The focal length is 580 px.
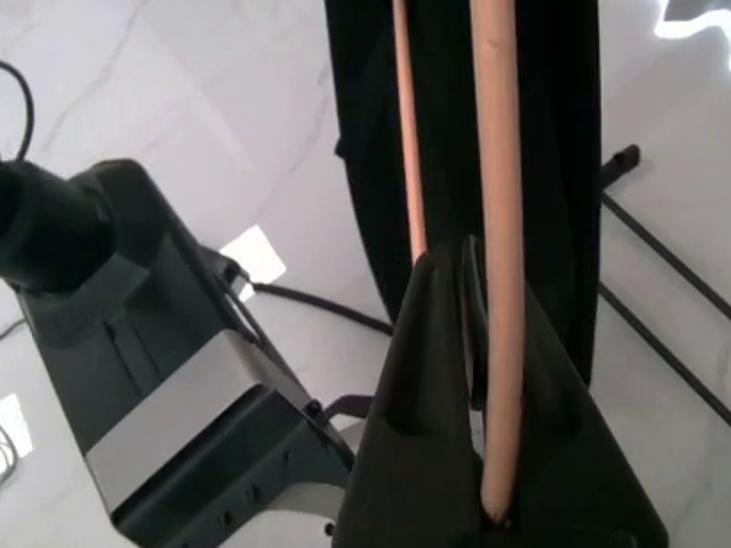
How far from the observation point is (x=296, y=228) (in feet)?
4.388

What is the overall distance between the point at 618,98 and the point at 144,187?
3.638 ft

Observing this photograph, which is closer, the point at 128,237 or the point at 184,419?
the point at 184,419

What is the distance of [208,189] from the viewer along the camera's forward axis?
1.458 metres

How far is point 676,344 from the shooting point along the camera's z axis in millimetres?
1010

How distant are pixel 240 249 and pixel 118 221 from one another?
0.896 metres

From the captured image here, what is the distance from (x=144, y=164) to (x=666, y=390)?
134.4cm

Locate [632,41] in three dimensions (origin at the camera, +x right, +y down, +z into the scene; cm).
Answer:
(62.4, -54.3, 128.2)

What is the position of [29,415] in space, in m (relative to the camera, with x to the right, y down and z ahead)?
(-0.724, 0.306, 1.299)

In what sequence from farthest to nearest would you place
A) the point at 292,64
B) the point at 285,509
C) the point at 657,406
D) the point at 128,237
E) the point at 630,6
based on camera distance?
the point at 292,64 → the point at 630,6 → the point at 657,406 → the point at 128,237 → the point at 285,509

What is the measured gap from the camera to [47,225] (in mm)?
423

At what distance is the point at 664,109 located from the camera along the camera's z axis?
1.196 metres

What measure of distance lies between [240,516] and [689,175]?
1.111 meters

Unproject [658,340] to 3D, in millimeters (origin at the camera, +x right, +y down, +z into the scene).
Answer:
(544, 123, 1017)

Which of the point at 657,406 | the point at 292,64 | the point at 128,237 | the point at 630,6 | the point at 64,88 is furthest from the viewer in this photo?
the point at 64,88

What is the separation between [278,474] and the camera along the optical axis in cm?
39.4

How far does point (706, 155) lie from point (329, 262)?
827 mm

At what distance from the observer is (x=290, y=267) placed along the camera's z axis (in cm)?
130.1

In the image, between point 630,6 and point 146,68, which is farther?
point 146,68

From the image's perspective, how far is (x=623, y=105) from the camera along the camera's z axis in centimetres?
123.1

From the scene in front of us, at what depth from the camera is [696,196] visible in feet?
3.628

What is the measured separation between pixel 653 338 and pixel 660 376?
69mm

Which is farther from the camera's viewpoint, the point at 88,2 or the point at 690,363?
the point at 88,2
